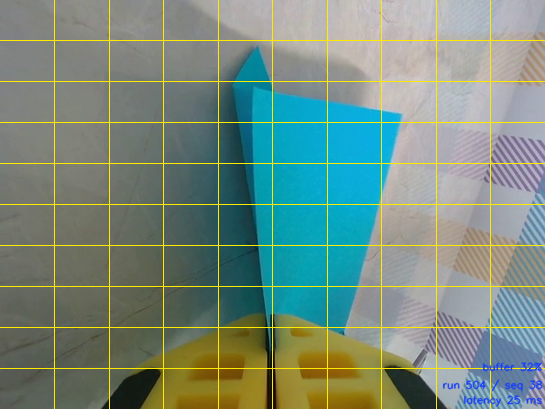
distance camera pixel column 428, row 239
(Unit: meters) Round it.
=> 0.34
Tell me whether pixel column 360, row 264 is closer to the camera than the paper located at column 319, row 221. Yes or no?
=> no
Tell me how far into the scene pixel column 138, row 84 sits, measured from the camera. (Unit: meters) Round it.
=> 0.07
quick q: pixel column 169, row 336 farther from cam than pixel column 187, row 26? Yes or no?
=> yes
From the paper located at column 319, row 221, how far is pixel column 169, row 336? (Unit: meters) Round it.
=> 0.06
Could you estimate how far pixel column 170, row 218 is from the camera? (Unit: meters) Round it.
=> 0.08
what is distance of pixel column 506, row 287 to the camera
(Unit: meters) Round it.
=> 0.59
